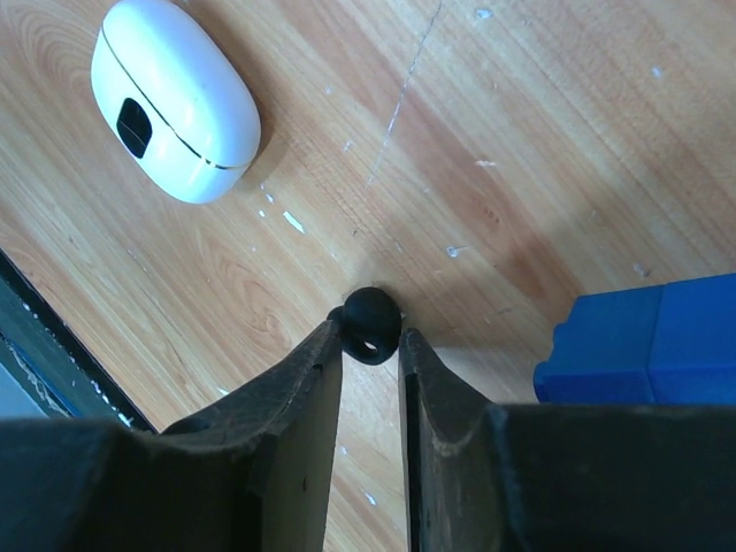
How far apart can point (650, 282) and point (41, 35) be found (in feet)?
0.713

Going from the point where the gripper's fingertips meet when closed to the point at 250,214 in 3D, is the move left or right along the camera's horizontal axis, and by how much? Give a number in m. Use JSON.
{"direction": "left", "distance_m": 0.040}

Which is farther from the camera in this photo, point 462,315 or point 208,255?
point 208,255

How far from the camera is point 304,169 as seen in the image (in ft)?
0.476

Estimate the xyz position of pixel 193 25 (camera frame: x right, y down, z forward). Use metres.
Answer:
(-0.046, -0.067, 0.132)

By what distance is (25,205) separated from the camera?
258mm

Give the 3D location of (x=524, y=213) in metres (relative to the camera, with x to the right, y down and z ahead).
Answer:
(0.037, -0.015, 0.114)

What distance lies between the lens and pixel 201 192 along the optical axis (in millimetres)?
146

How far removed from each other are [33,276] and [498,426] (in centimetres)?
33.3

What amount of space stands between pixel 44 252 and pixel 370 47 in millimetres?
239

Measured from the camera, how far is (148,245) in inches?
8.31

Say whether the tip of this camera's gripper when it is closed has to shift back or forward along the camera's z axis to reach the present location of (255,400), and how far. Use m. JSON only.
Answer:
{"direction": "back", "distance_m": 0.060}

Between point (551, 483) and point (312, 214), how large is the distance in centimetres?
12.8

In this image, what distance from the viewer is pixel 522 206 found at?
11.4 cm

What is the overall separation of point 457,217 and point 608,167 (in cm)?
3.8

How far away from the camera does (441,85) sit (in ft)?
0.366

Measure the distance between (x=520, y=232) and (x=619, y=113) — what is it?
3.4cm

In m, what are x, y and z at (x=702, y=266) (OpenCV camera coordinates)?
(0.069, -0.002, 0.098)

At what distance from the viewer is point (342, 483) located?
0.710ft

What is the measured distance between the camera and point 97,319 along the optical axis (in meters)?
0.276

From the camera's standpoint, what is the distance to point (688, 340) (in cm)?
8.3

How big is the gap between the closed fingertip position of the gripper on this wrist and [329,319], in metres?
0.018

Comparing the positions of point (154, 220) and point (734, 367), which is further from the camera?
point (154, 220)

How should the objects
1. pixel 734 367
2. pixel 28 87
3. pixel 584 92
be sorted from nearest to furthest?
1. pixel 734 367
2. pixel 584 92
3. pixel 28 87

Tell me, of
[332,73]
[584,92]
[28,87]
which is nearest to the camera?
[584,92]

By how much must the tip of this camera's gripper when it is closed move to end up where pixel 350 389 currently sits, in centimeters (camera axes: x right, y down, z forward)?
(-0.7, 2.4, 3.2)

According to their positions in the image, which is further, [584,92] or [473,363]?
[473,363]
